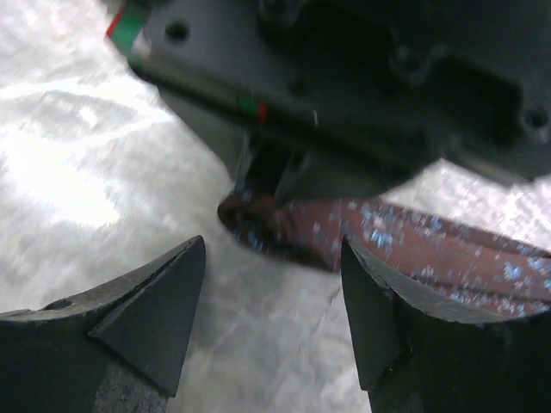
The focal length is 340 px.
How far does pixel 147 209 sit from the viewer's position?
0.149 m

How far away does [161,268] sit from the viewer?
0.105 metres

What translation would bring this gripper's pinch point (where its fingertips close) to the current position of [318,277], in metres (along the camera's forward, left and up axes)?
(0.028, -0.024, -0.020)

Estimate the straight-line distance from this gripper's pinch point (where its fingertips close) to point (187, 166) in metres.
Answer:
0.057

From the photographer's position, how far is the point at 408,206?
8.74 inches

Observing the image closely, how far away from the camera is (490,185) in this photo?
10.68 inches

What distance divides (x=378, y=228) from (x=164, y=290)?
0.125m

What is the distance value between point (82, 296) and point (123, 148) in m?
0.086

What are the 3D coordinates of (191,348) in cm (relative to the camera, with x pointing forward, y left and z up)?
(14.1, 3.8, -6.0)

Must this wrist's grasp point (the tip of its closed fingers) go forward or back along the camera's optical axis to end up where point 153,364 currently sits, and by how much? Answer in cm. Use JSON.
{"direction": "back", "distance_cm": 5.6}

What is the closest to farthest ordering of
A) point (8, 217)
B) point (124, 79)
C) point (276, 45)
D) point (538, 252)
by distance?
point (276, 45) < point (8, 217) < point (124, 79) < point (538, 252)

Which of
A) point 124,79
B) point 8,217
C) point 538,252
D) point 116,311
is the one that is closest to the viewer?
point 116,311

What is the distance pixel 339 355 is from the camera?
16.9 cm

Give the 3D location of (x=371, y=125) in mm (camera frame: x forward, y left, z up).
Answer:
(54, -14, 13)

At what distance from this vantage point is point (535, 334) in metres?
0.038

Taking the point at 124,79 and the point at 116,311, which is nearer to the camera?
the point at 116,311

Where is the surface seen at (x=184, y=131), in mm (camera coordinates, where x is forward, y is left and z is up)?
(168, 49, 37)

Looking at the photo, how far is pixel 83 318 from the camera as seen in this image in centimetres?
6.3

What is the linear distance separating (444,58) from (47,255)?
14.4cm

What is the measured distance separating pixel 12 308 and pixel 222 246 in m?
0.081

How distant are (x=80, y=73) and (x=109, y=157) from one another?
0.140ft

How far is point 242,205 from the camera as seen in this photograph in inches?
5.30

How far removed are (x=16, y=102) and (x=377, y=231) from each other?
0.589 feet

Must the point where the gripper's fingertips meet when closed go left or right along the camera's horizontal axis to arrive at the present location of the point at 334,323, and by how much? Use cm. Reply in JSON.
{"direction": "right", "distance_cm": 3.2}

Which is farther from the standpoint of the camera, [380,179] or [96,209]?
[96,209]

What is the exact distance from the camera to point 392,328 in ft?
0.251

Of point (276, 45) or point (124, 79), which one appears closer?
point (276, 45)
